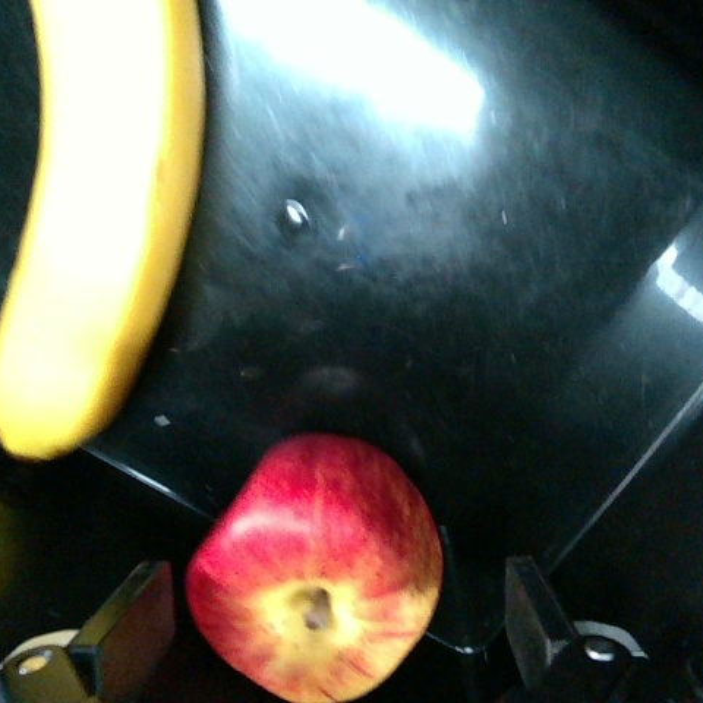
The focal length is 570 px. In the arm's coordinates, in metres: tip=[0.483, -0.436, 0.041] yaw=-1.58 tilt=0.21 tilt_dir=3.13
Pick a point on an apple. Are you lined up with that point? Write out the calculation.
Apple: pixel (317, 585)
Spot straight below the gripper: (342, 572)
Error right in the picture ~ -0.005 m
Error up in the picture ~ 0.008 m (measured parallel to the ground, though from here the point appears below the landing spot)
Picture right, in the arm's axes = (cos(yaw), sin(yaw)) = (cos(-1.58), sin(-1.58)) = (-0.009, -1.000)
Picture up, in the arm's axes = (-sin(yaw), cos(yaw)) = (1.000, -0.009)
Move = error right * picture right + error up * picture up = -0.005 * (-0.009, -1.000) + 0.008 * (1.000, -0.009) = (0.008, 0.005) m
Goal = tip + move = (0.483, -0.436) + (0.008, 0.005) = (0.491, -0.431) m
Distance to move = sqrt(0.008**2 + 0.005**2) = 0.009 m
Lined up (within 0.02 m)? 0.009 < 0.02, so yes
